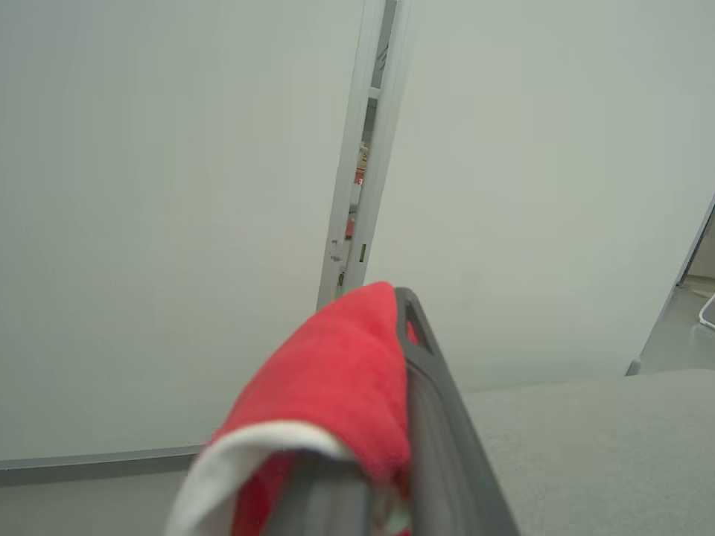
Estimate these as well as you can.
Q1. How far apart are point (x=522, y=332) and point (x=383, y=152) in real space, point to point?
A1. 561 millimetres

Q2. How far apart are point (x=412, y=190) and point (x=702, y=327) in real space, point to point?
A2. 2860 millimetres

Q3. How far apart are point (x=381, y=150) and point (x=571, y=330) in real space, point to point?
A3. 701 millimetres

